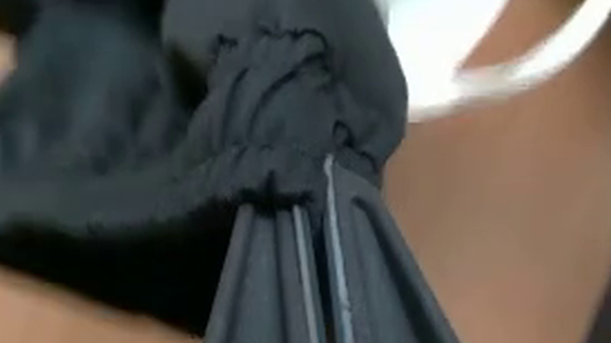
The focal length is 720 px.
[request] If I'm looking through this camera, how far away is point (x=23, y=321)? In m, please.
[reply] Maybe 0.70 metres.
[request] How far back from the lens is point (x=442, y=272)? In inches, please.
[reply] Maybe 32 inches.
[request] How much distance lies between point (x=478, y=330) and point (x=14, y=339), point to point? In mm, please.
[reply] It comes to 500 millimetres.
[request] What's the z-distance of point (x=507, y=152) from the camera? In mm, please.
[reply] Roughly 833 millimetres from the viewpoint.
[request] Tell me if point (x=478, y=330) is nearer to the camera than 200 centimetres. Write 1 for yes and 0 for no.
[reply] 1
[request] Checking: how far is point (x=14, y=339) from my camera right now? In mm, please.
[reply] Depth: 698 millimetres.
